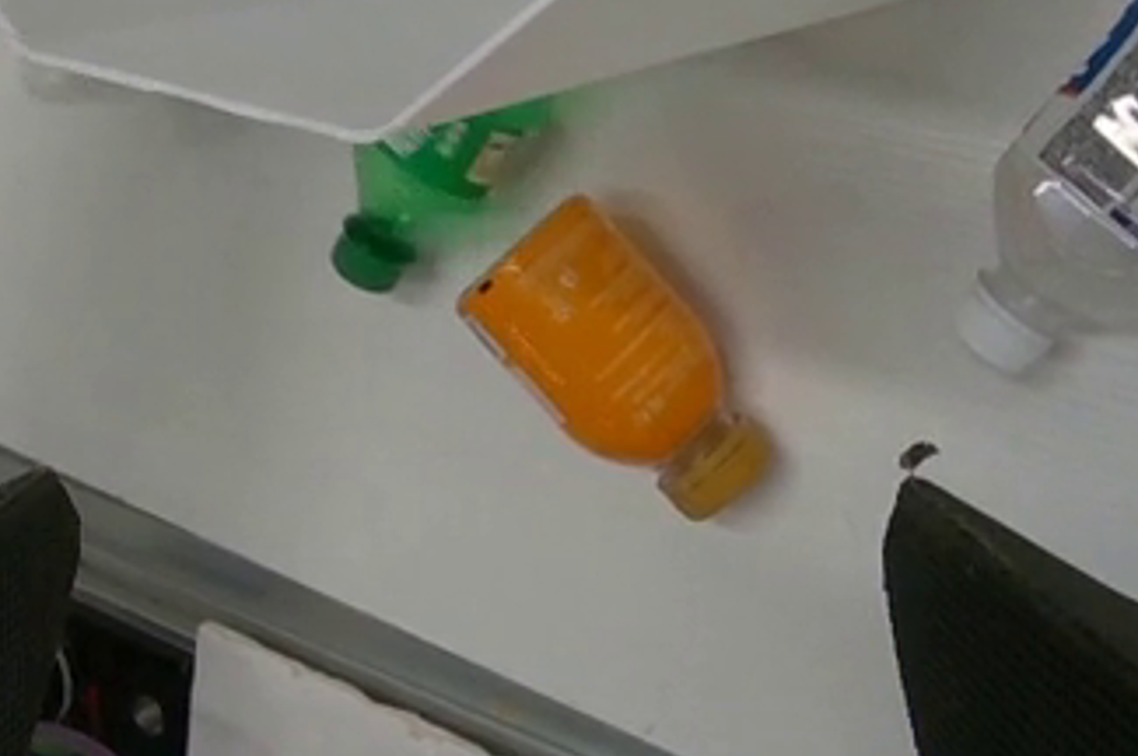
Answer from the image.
The width of the orange bottle seen at (576, 309) is 5.9 cm.
The length of the orange bottle seen at (576, 309) is about 11.9 cm.
The estimated distance from the green bottle seen at (428, 176) to the orange bottle seen at (576, 309) is 7.9 cm.
The camera's distance to the orange bottle seen at (576, 309) comes out to 46.5 cm.
